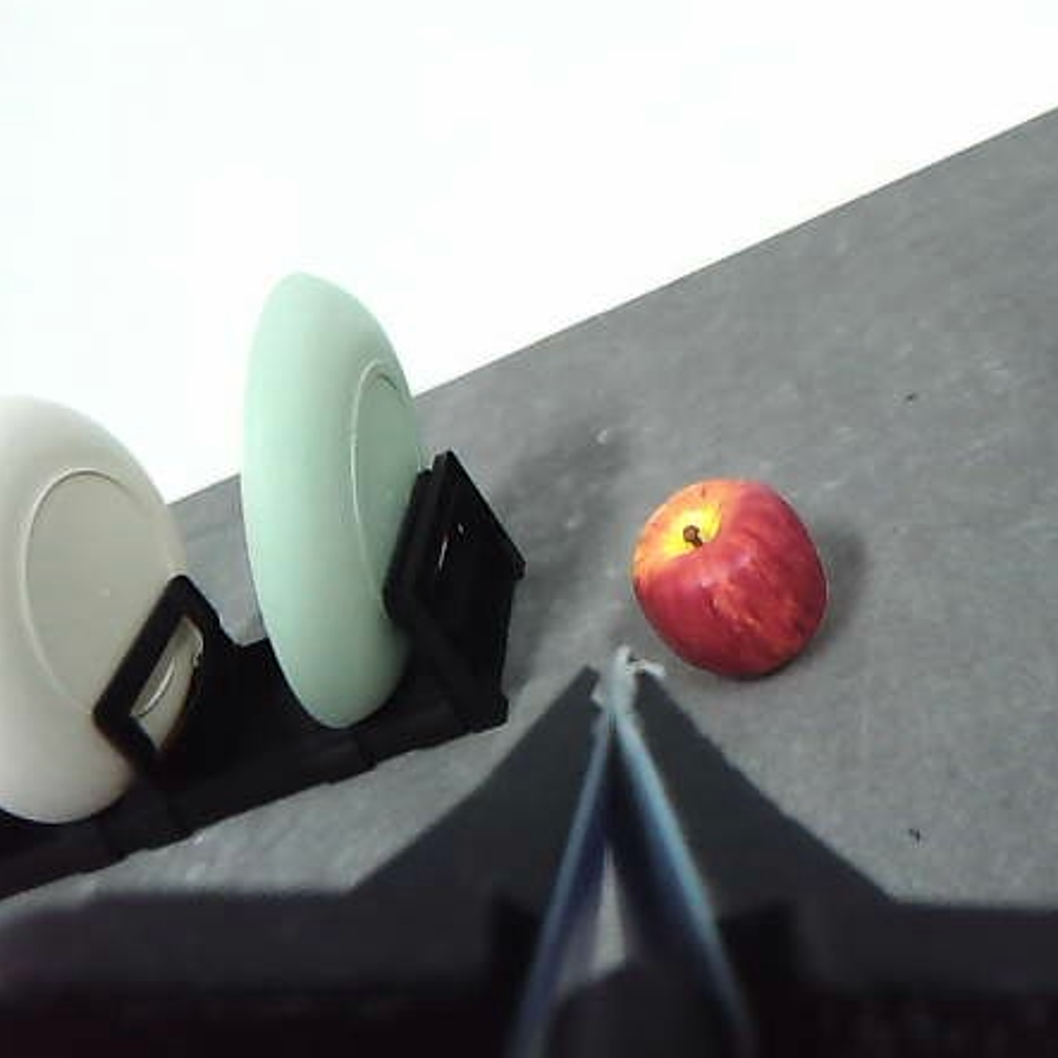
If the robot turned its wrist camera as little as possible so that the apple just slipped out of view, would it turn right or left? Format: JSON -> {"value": "left"}
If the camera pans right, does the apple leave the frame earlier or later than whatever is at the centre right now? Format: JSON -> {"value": "later"}
